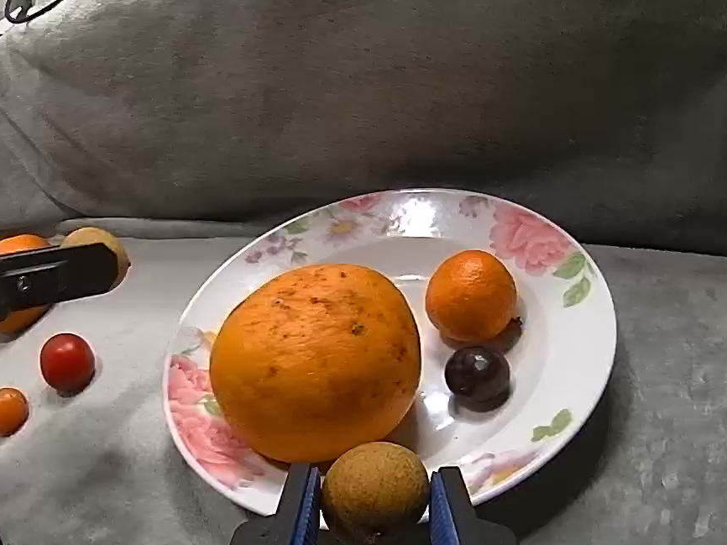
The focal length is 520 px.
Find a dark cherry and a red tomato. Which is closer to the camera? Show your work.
Dark cherry: at (474, 370), depth ≈ 18.1 cm
Red tomato: at (64, 359), depth ≈ 23.6 cm
Comparison: 18.1 < 23.6
Closer: dark cherry
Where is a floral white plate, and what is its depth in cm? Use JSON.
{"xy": [400, 234], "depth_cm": 25.1}
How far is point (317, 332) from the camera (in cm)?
15.2
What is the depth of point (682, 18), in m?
0.155
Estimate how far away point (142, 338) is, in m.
0.266
